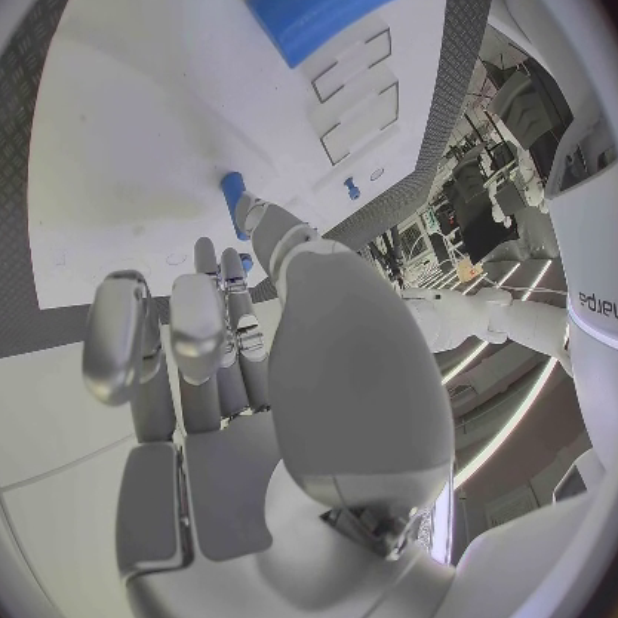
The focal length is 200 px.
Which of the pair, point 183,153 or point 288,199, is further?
point 288,199

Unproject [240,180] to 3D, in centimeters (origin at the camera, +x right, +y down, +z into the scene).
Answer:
(-4.8, -7.4, 12.4)

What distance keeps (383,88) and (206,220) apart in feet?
0.561

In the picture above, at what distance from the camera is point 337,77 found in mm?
88

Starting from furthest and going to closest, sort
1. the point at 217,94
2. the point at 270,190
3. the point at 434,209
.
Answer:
the point at 434,209, the point at 270,190, the point at 217,94

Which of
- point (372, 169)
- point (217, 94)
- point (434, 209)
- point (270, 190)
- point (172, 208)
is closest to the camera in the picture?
point (217, 94)

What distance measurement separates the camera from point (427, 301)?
13.62 inches

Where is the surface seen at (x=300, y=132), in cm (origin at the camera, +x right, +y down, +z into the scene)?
(-0.4, -10.7, 12.8)

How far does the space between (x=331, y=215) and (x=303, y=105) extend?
193 millimetres

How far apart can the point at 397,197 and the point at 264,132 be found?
0.384 metres

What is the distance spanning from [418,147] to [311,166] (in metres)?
0.192

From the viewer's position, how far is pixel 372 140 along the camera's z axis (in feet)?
0.565

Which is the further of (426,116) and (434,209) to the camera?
(434,209)

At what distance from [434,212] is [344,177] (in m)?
2.870

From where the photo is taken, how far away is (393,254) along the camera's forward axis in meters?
0.762

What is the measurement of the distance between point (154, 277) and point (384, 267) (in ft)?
2.677

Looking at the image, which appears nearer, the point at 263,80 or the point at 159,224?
the point at 263,80

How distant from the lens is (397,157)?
0.763ft

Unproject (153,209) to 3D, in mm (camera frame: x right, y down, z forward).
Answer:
(-114, -58, 111)

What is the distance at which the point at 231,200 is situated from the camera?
4.65 inches

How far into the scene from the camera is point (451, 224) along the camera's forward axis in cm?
222.1

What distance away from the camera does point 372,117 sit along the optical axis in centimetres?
12.3

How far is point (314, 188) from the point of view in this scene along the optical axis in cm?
20.8
